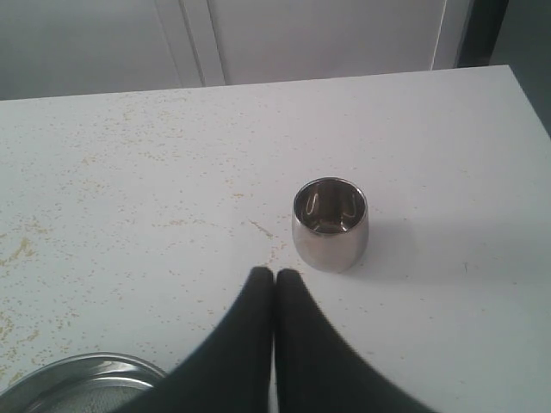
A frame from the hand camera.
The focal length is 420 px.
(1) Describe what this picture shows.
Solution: A small shiny steel cup stands on a scuffed white tabletop, with part of a round metal dish at the lower left and dark gripper fingers reaching in from the bottom.
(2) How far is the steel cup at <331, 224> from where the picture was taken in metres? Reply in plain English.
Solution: It's about 0.470 m away.
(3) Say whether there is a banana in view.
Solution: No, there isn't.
